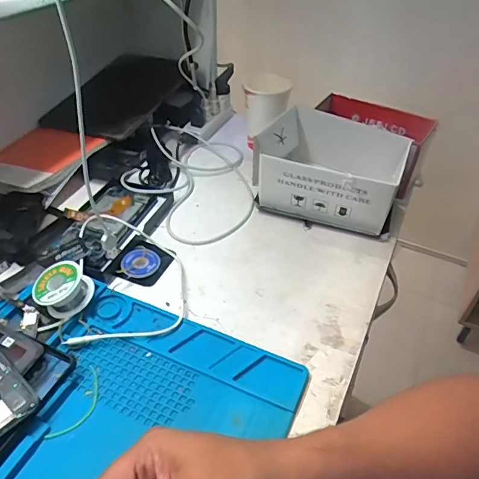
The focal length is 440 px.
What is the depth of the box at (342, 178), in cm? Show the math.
Edges: (254, 145), (398, 189)
True size ~ 21.0 cm
Size in the image = sqrt((398 - 254)**2 + (189 - 145)**2) = 151 px
Depth = focal length * true size / size in the image = 440 * 21.0 / 151 = 61.2 cm
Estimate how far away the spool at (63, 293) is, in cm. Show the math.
Edges: (81, 265), (40, 306)
True size ~ 6.2 cm
Size in the image = sqrt((81 - 40)**2 + (306 - 265)**2) = 58 px
Depth = focal length * true size / size in the image = 440 * 6.2 / 58 = 47.0 cm
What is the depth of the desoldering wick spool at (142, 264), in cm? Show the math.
Edges: (120, 262), (160, 262)
True size ~ 4.9 cm
Size in the image = 160 - 120 = 40 px
Depth = focal length * true size / size in the image = 440 * 4.9 / 40 = 53.9 cm
